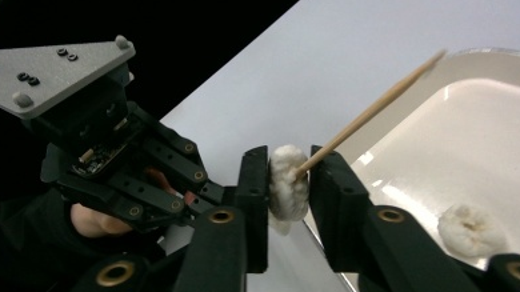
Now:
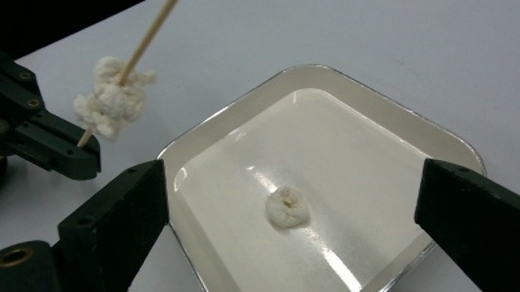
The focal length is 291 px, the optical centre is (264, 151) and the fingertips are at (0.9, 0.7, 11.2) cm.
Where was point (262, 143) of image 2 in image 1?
[410, 156]
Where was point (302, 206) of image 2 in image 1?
[492, 228]
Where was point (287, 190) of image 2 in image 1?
[466, 209]
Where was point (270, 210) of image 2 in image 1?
[446, 235]
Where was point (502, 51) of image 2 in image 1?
out of view
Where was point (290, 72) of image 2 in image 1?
[436, 68]
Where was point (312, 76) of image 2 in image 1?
[468, 65]
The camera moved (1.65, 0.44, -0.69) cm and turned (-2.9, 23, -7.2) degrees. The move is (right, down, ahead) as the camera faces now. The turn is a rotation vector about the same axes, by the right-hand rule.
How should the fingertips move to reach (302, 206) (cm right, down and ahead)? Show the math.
Same point in image 1: (492, 228)
Lens distortion: small, but the shift is too small to rely on once the turn is undone
Depth ~ 15.7 cm
Right of the camera = (x - centre x) * depth / focal length = (302 - 264) * 15.7 / 291 = 2.1 cm
Down from the camera = (y - centre y) * depth / focal length = (206 - 151) * 15.7 / 291 = 3.0 cm
From the fingertips = (right, down, depth) - fingertips = (2.1, 3.0, 15.7) - (0.9, 0.7, 11.2) = (1.2, 2.3, 4.5) cm
Would the fingertips close on that exact spot? no
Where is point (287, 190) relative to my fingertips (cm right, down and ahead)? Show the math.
Same point in image 1: (466, 209)
Lens distortion: small
Without the rotation = (466, 209) rotated by (2.9, -23, 7.2) degrees = (318, 200)
Shift in x = 318 - 287 = 31 px
Pixels from centre = 318 - 264 = 54 px
Depth = (focal length * move right - pixels from centre * move ahead) / shift = (291 * 1.65 - 54 * (-0.69)) / 31 = (480.15 - (-37.26)) / 31 = 517.41 / 31 = 16.7 cm
Right of the camera = (x - centre x) * depth / focal length = (287 - 264) * 16.7 / 291 = 1.3 cm
Down from the camera = (y - centre y) * depth / focal length = (190 - 151) * 16.7 / 291 = 2.2 cm
From the fingertips = (right, down, depth) - fingertips = (1.3, 2.2, 16.7) - (0.9, 0.7, 11.2) = (0.4, 1.5, 5.5) cm
Would the fingertips close on that exact spot? no
